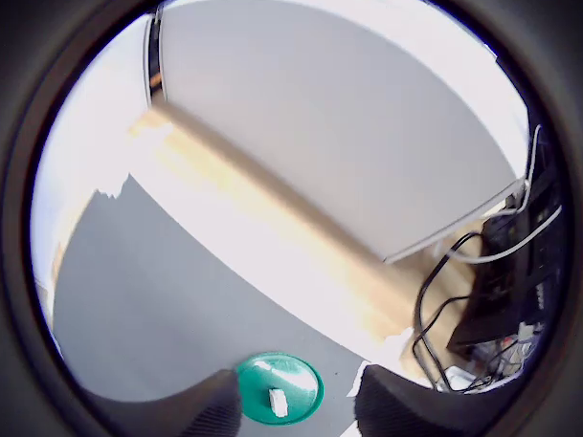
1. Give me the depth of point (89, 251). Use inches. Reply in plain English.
8.0in, roughly.
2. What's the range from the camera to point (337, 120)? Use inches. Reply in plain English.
Point (337, 120) sits about 6.3in away.
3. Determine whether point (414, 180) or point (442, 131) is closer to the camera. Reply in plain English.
Pretty sure it's point (442, 131).
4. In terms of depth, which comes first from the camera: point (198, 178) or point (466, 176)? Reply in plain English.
It's point (466, 176).
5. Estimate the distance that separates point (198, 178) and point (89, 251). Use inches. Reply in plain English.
The distance is about 6.5in.
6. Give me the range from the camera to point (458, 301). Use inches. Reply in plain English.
Depth: 10.3in.
